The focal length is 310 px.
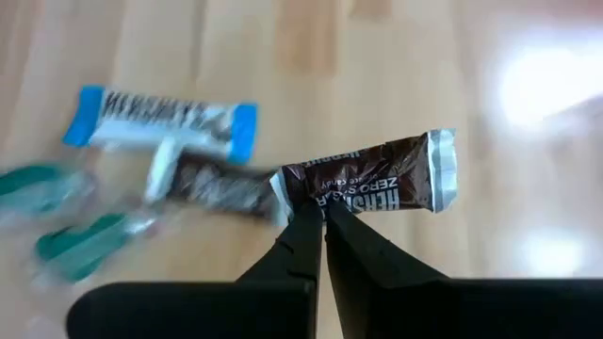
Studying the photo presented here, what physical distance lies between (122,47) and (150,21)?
0.02 metres

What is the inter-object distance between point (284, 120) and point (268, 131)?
0.040 ft

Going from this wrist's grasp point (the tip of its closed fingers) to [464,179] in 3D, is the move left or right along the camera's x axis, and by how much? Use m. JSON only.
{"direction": "right", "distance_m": 0.095}

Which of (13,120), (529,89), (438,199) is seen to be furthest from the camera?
(529,89)

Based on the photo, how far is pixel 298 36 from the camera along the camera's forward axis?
0.646 feet

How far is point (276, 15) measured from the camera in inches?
7.78

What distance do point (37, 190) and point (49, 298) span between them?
50 mm

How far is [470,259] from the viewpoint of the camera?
0.18m

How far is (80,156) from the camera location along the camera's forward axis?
0.509ft

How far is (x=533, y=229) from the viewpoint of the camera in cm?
19.8

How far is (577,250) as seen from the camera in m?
0.20

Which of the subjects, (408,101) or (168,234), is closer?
(168,234)

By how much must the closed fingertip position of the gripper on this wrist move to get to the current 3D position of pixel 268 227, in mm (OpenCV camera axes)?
(-28, 14, 56)

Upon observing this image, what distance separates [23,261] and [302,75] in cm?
17.2

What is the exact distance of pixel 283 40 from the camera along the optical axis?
194 mm

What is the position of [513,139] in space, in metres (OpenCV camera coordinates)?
(0.149, -0.019, 0.211)

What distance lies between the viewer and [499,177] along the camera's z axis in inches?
7.95

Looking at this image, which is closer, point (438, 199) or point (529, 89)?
point (438, 199)

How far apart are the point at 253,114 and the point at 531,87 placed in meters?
0.21

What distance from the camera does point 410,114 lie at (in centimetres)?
20.0

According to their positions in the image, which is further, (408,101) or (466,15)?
(466,15)

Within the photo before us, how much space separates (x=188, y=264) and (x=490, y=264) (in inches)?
6.91

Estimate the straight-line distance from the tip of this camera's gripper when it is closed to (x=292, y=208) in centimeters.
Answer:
1.4

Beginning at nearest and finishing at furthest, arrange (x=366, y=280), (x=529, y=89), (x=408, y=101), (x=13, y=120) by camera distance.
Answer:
(x=366, y=280), (x=13, y=120), (x=408, y=101), (x=529, y=89)

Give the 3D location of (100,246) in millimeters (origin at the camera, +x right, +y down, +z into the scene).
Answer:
(-91, 36, 139)

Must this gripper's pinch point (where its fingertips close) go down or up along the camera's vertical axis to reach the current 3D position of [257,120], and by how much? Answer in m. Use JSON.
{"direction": "up", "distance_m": 0.046}

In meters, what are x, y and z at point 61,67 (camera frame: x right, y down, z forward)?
(-0.129, -0.054, 0.164)
